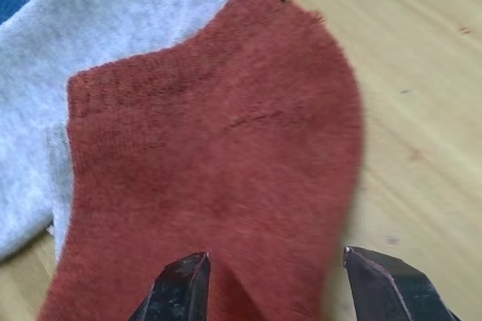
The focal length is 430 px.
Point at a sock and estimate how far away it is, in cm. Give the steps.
Pixel: (215, 142)
Endpoints: (72, 221), (326, 272)
Apparent size = √((326 − 72)² + (272 − 221)²) = 259 px
Actual size ≈ 7.2 cm
Distance = focal length × actual size / apparent size = 430 × 7.2 / 259 = 12.0 cm
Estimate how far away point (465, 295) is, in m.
0.117
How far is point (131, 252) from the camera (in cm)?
11.9
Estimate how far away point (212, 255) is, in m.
0.114
